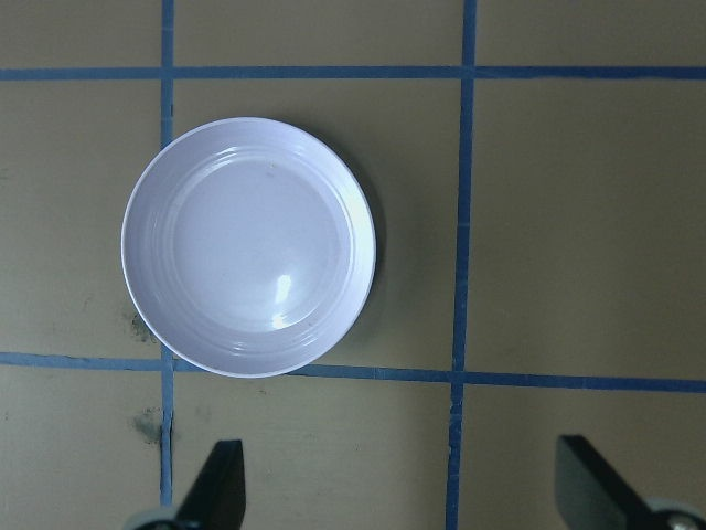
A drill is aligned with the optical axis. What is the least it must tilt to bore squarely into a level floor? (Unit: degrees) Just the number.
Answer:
6
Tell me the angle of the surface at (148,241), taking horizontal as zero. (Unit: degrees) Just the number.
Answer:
35
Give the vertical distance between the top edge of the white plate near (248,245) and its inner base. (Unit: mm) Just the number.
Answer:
22
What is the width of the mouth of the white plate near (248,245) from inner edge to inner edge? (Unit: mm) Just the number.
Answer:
191
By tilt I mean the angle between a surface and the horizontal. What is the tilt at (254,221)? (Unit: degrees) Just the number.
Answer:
1
